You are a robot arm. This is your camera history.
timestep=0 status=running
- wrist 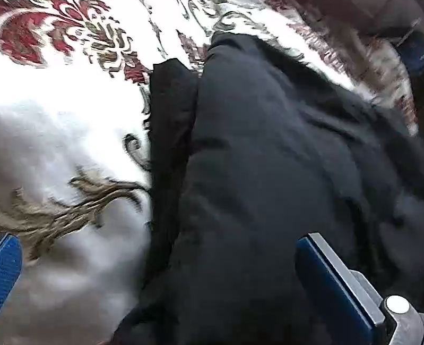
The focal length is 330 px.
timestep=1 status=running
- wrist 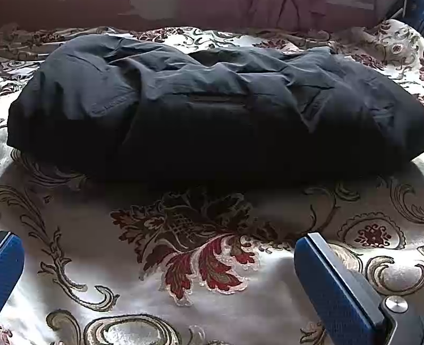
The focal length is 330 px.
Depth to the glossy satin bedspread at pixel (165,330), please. About 239 millimetres.
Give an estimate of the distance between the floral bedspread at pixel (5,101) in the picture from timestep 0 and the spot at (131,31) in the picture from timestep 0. Just about 153 millimetres.
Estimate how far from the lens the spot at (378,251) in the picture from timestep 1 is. 286 millimetres or so.
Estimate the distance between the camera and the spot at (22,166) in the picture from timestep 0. Approximately 136 millimetres.
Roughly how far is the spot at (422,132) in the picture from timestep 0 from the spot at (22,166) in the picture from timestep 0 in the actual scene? Around 1792 millimetres, point to point.
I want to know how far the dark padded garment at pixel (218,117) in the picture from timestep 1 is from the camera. The camera is 338 millimetres from the dark padded garment at pixel (218,117) in the picture from timestep 1.
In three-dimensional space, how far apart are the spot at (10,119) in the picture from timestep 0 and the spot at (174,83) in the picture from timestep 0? Close to 127 millimetres.
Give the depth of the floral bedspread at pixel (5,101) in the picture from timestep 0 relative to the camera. It's 138 millimetres away.
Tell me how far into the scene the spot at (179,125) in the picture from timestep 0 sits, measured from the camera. Somewhere near 208 millimetres.
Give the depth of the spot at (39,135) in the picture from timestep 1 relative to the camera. It's about 303 millimetres away.
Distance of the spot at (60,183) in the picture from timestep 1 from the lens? 348 millimetres, roughly.
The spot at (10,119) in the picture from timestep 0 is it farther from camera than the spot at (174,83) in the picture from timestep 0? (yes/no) no
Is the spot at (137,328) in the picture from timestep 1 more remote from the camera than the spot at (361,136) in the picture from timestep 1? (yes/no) no
